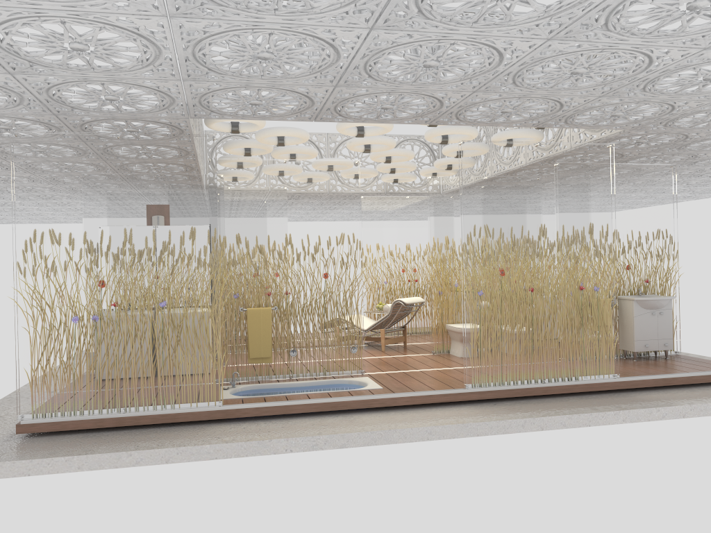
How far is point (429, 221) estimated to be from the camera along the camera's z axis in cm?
906

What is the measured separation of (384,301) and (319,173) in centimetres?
451

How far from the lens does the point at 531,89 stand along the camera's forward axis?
5.25 meters

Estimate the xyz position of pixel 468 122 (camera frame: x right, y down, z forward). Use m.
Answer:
(1.18, -1.51, 6.44)

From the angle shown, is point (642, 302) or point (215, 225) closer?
point (215, 225)

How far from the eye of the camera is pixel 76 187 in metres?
5.63

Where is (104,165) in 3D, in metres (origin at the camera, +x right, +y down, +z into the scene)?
(-2.32, -0.93, 5.69)

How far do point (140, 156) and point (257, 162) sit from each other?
1.71 metres

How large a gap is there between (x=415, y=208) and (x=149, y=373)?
6.87 metres

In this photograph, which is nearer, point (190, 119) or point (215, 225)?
point (215, 225)

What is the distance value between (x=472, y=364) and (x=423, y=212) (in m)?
5.52

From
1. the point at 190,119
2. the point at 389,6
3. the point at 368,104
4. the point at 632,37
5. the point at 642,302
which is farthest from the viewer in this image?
the point at 642,302

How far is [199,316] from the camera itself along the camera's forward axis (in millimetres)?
5862

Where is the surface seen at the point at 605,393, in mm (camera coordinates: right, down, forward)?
(2792, 1413, 6868)

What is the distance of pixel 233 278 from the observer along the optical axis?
7.16m

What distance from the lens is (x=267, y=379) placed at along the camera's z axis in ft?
23.7

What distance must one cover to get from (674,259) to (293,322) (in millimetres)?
5272

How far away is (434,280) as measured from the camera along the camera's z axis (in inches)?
354

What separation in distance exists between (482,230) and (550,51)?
2.41 m

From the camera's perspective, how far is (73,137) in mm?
5632

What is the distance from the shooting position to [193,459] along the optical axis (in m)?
5.19

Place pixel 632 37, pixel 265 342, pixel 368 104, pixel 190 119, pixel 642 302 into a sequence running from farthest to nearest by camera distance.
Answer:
pixel 642 302 → pixel 265 342 → pixel 190 119 → pixel 368 104 → pixel 632 37

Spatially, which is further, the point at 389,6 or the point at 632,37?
the point at 632,37
